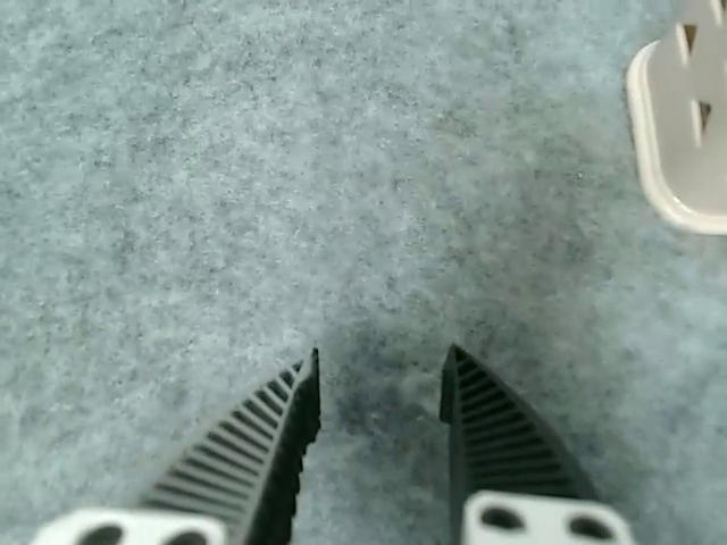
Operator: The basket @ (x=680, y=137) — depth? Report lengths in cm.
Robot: About 16.1cm.
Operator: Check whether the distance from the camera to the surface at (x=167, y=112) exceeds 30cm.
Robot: nope
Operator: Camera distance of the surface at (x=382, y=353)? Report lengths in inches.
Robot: 6.2in from the camera.
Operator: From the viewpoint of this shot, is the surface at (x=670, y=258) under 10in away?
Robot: yep
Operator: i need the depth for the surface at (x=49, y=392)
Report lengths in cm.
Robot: Close to 15.9cm.
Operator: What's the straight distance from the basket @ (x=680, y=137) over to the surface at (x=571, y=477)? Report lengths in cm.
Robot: Estimated: 12.8cm.
